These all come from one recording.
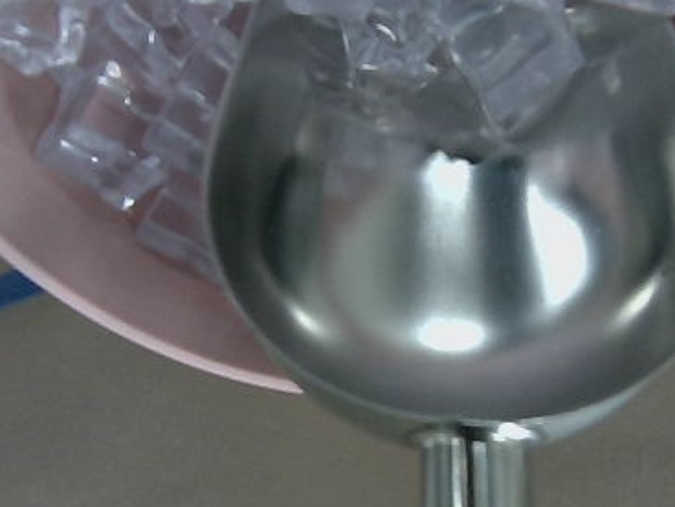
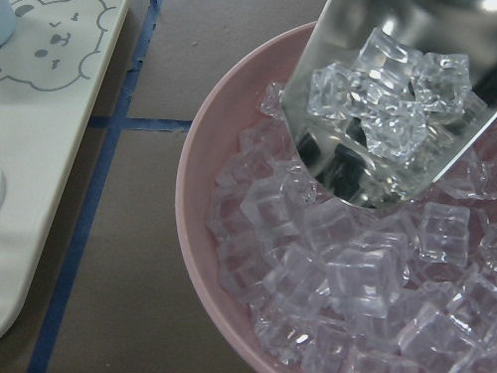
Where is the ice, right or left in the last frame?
right
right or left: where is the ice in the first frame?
right
